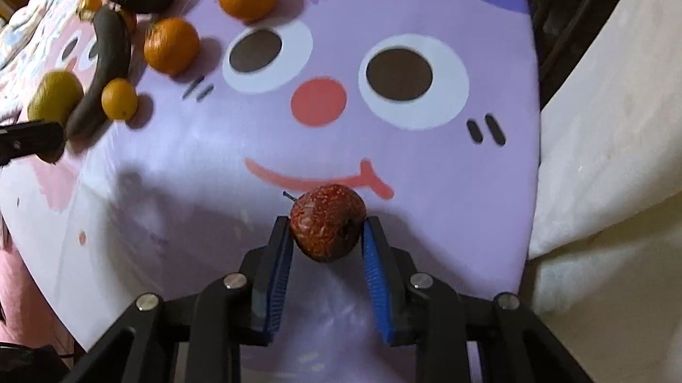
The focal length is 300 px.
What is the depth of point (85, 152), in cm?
20.4
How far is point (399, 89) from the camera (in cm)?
16.3
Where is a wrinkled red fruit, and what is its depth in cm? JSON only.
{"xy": [327, 224], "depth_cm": 10.5}
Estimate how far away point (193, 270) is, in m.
0.150
